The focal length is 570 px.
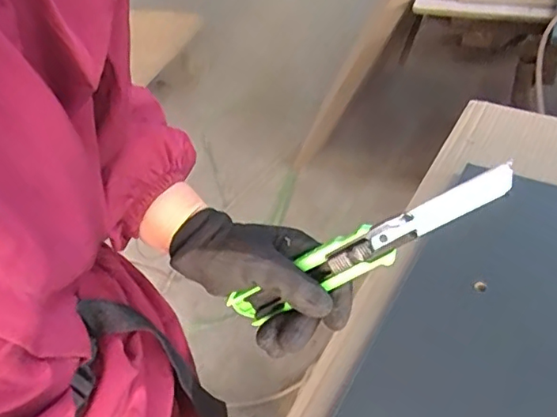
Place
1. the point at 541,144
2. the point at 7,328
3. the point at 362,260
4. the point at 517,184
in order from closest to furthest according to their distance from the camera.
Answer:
1. the point at 7,328
2. the point at 362,260
3. the point at 517,184
4. the point at 541,144

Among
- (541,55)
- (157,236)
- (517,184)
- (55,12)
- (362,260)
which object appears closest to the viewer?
(55,12)

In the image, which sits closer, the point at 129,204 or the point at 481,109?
the point at 129,204

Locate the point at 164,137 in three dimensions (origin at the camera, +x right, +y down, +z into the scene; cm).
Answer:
(-8.2, -5.1, 41.1)

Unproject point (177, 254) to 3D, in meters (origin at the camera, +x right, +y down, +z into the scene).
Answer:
(-0.073, 0.033, 0.411)

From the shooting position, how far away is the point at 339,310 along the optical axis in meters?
0.384

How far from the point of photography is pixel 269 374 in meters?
1.406

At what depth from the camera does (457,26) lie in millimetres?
1911

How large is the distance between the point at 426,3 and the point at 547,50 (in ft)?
0.896

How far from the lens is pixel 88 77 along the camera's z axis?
0.865ft

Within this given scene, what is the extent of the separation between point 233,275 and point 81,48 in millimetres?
188

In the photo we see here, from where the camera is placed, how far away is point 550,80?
1156 millimetres

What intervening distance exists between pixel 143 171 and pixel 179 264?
7.2cm

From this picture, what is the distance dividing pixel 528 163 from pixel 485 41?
1374mm

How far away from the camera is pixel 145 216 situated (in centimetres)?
41.4

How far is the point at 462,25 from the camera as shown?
1.867 meters

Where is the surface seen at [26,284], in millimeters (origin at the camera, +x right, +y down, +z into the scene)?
(-93, 28, 212)

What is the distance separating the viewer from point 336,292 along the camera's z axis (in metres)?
0.388

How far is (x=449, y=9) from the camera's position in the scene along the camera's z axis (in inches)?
44.44

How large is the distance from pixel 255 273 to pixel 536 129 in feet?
1.586

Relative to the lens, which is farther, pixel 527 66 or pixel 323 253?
pixel 527 66

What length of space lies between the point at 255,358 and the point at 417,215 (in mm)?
1154

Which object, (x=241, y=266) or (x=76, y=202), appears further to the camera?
(x=241, y=266)
